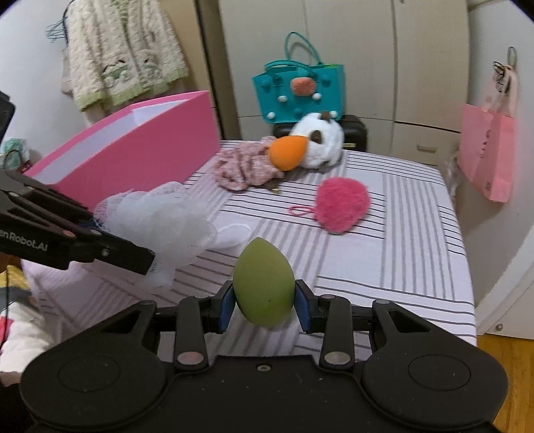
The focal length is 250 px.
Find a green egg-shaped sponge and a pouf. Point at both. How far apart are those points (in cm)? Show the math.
Green egg-shaped sponge: pixel (264, 283), depth: about 12.6 cm
Pouf: pixel (160, 223), depth: about 14.0 cm
Gap across the image: about 6.9 cm
Depth gap = 14.0 - 12.6 = 1.4 cm
Distance = sqrt(gap across the image^2 + depth gap^2) = sqrt(6.9^2 + 1.4^2) = 7.0 cm
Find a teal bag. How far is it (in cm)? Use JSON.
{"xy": [297, 93], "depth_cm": 74.6}
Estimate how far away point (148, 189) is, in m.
0.283
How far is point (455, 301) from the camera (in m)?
0.159
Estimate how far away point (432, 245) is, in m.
0.207
